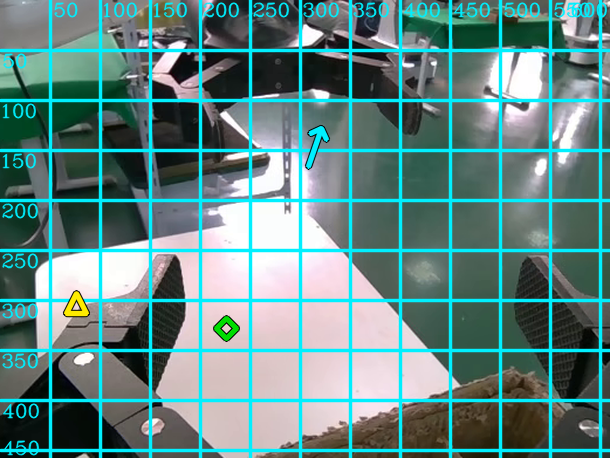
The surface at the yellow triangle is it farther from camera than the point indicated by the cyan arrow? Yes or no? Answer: no
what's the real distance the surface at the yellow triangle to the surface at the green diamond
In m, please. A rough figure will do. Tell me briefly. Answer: They're about 0.28 meters apart.
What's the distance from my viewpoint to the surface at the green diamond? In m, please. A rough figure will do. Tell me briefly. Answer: It's 0.87 meters away.
